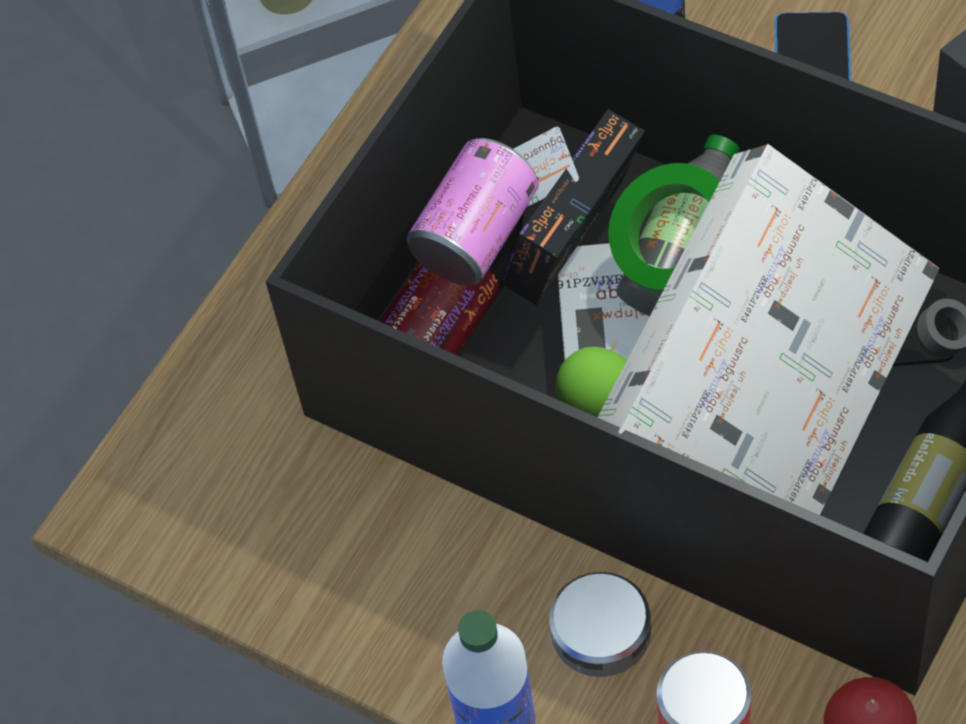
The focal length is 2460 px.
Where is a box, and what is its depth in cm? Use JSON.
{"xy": [772, 332], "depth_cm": 200.0}
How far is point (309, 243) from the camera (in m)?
2.07
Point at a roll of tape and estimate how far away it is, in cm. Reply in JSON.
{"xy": [931, 332], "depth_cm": 217.3}
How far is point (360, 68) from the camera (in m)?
3.44
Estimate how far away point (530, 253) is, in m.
2.13
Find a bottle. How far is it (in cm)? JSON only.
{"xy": [487, 673], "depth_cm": 190.9}
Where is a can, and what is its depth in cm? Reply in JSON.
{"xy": [472, 211], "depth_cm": 208.7}
